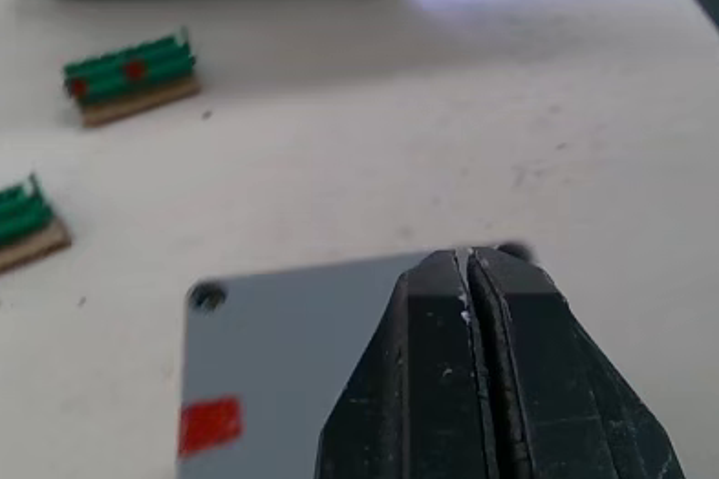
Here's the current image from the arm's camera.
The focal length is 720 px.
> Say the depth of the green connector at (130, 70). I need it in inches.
10.6 inches
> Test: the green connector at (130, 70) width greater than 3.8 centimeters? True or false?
false
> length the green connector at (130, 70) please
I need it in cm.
4.7 centimeters
